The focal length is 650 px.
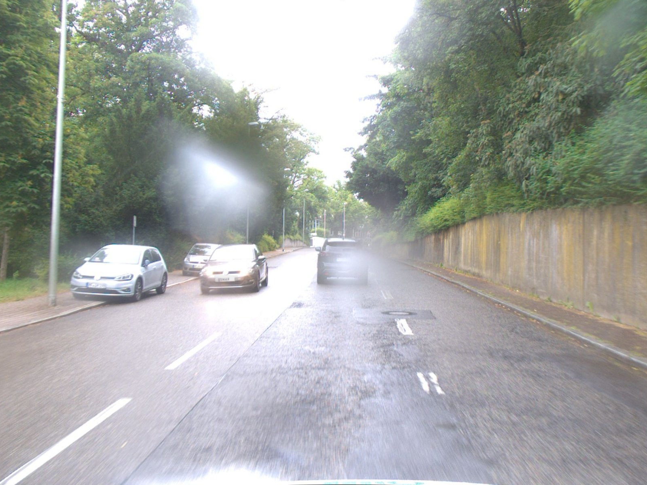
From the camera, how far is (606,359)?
8.65 m

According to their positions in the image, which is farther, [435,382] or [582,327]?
[582,327]

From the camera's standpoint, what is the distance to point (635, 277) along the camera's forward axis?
38.2 feet

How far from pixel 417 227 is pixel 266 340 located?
37335 millimetres

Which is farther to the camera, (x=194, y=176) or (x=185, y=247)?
(x=185, y=247)

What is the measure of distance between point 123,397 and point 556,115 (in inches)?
450

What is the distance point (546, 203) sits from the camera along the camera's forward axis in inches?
677

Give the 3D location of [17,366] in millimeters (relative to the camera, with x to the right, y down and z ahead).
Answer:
(-3833, 1481, 8282)

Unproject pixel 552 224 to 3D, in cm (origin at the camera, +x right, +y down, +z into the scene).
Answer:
(594, -45, 1682)

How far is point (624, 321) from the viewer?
11.8 m

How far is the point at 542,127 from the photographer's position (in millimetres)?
16219

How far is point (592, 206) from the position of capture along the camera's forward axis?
1392 cm

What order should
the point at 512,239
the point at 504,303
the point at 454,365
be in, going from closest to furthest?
the point at 454,365 → the point at 504,303 → the point at 512,239

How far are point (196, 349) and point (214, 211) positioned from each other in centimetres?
3191

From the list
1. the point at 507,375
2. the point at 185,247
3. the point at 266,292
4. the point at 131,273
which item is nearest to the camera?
the point at 507,375

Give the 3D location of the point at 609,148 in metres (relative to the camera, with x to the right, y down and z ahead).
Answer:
(5.30, -1.66, 11.98)

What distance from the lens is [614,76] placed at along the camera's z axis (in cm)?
1421

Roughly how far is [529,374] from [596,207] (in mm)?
7245

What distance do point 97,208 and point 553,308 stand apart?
2149 centimetres

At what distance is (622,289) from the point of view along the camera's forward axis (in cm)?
1222

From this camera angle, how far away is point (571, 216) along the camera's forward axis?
605 inches

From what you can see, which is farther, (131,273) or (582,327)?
(131,273)

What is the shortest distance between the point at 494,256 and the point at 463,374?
17172 mm
